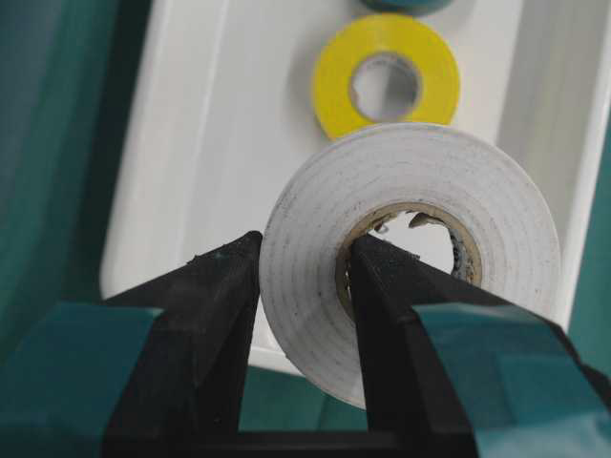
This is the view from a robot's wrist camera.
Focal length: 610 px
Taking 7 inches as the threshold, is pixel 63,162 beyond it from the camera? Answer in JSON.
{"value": true}
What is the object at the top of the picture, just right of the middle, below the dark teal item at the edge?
It is a small yellow ring that looks like a roll of tape.
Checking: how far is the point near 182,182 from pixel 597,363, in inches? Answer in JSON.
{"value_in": 10.5}
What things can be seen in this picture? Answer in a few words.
Rolls of tape, a white tray, black gripper fingers
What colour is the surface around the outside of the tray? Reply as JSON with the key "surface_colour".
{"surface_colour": "dark green"}
